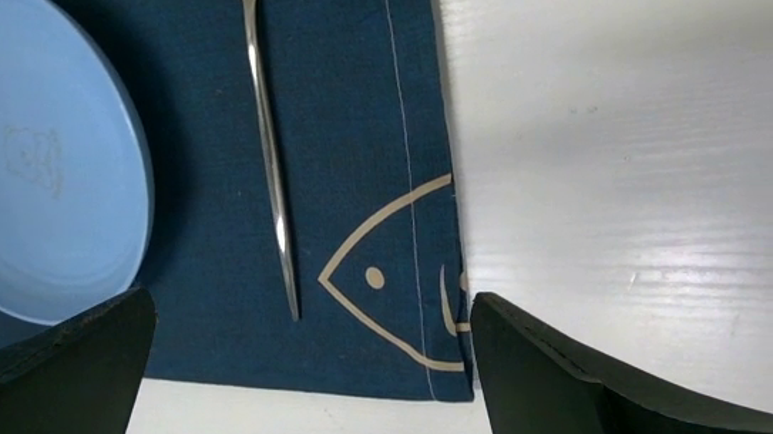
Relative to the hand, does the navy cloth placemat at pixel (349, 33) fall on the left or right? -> Right, judging by the image.
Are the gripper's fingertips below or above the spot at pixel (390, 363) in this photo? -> In the photo, the gripper's fingertips are above the spot at pixel (390, 363).
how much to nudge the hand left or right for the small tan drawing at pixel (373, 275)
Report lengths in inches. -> Should be 1.0 in right.
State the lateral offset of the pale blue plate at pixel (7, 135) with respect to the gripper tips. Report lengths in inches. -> 7.3 in left to line up with the pale blue plate at pixel (7, 135).
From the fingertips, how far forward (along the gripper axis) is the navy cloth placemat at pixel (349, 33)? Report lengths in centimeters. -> 13.7 cm along the approach axis.
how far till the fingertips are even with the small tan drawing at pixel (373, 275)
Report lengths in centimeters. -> 8.0 cm from the fingertips.
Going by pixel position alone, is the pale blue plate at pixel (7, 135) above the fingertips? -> Yes.
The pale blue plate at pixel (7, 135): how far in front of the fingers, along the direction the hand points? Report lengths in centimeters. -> Around 17.0 cm forward.
